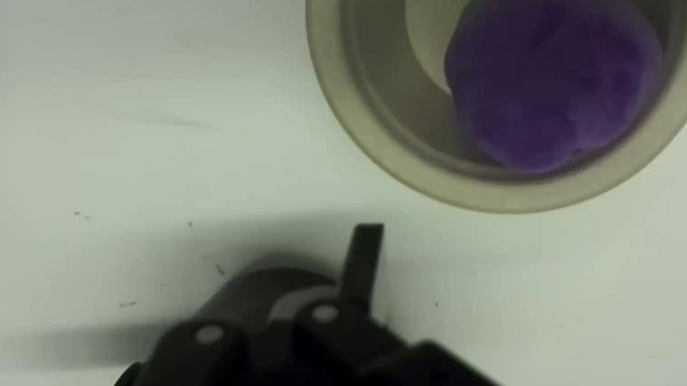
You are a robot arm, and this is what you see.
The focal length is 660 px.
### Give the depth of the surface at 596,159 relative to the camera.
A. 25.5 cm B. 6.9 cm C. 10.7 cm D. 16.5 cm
A

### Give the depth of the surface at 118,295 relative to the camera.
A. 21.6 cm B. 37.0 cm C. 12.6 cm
B

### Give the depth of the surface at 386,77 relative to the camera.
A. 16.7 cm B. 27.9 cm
B

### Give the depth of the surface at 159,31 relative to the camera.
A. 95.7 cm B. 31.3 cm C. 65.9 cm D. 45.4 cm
B

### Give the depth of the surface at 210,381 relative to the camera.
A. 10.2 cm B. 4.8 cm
A

